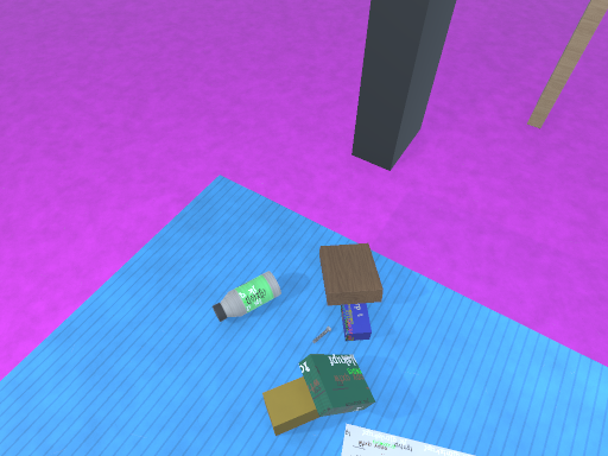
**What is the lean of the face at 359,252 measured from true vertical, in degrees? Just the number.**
75

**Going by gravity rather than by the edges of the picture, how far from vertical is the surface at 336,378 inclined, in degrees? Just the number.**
46

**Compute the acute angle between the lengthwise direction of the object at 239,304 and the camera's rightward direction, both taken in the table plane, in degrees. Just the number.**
32

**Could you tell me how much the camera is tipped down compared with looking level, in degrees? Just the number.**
52

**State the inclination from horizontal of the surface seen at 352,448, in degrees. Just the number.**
0

